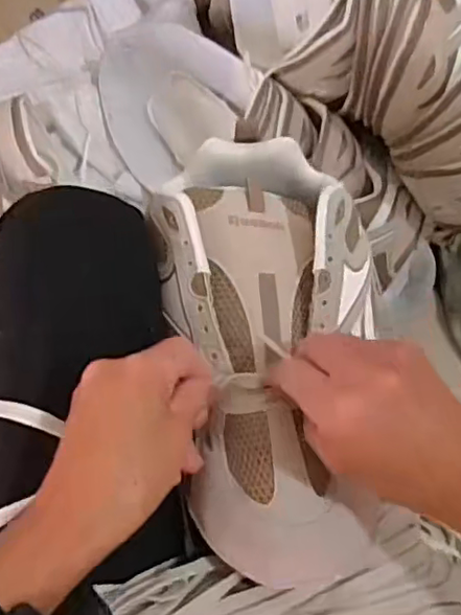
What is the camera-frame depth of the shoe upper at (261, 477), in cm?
37.2
